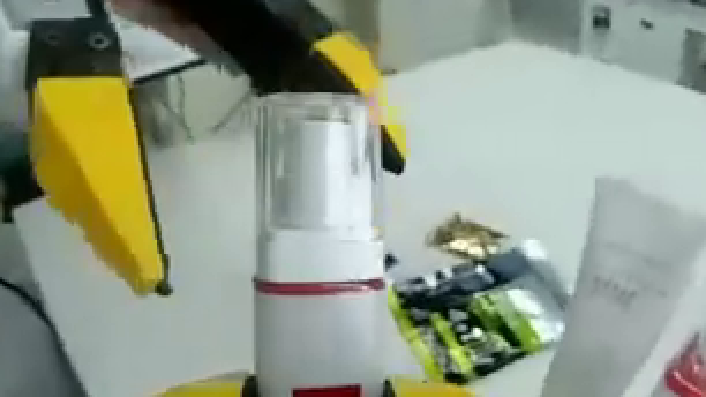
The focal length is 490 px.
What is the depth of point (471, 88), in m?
0.848
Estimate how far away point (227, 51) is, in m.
0.166
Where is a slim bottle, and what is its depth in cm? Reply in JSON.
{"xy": [319, 243], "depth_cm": 10.0}
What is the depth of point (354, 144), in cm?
10.4
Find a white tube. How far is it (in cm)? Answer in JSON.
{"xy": [642, 248], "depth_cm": 17.0}
